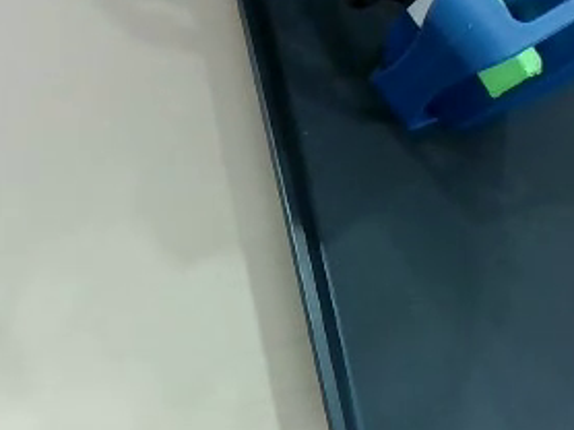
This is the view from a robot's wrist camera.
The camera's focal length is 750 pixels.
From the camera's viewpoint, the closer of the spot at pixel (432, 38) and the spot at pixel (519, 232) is the spot at pixel (432, 38).
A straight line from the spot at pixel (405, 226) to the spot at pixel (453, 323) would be 0.040 metres long.
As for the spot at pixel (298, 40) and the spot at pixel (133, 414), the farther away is the spot at pixel (298, 40).
